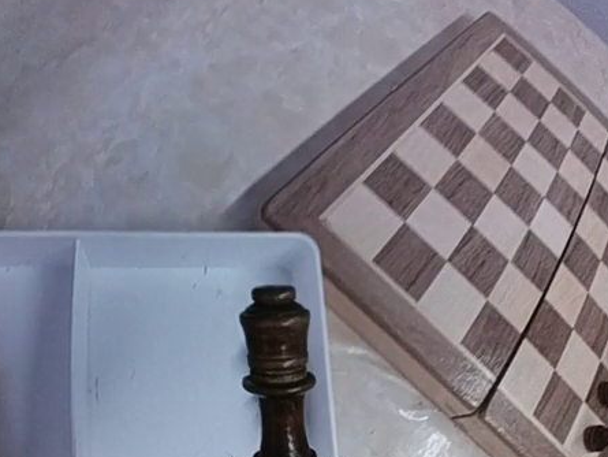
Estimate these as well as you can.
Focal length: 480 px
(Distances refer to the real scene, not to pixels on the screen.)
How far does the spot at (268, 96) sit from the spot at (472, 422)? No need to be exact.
Approximately 0.22 metres.
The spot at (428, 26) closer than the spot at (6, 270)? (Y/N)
N.
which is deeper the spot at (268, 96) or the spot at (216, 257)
The spot at (268, 96).
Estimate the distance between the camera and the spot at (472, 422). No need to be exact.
Approximately 0.22 metres.
